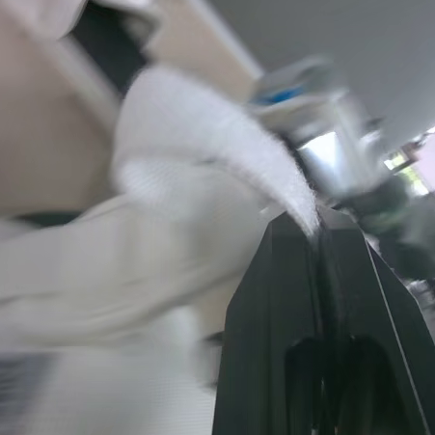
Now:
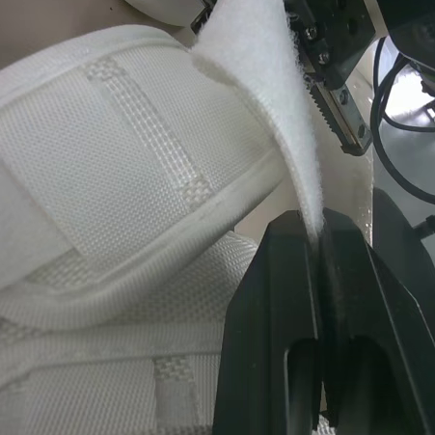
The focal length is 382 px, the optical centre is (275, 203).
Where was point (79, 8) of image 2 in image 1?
[88, 164]
